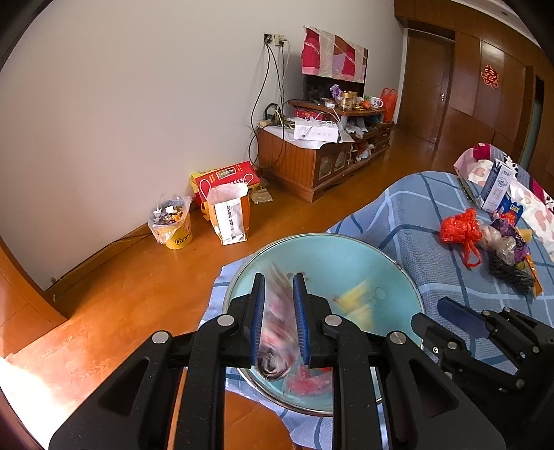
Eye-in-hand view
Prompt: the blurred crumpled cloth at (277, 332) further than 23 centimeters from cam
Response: No

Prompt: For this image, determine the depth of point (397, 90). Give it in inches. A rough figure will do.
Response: 109 inches

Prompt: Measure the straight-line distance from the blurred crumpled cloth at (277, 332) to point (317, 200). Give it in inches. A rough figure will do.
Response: 51 inches

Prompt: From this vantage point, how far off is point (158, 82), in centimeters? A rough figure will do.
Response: 74 centimeters

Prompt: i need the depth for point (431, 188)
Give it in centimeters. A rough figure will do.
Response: 37 centimeters

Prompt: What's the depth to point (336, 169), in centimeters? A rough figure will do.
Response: 137 centimeters

